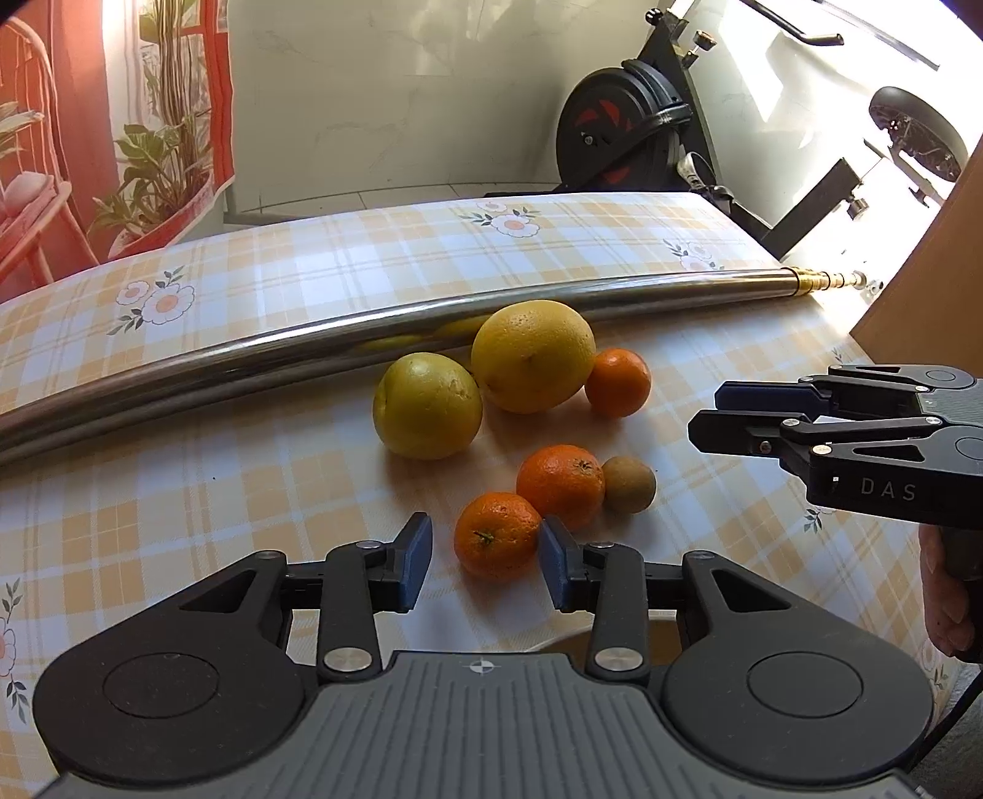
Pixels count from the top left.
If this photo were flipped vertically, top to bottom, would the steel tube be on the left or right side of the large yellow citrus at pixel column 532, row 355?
left

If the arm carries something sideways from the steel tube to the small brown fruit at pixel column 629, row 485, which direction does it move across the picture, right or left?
right

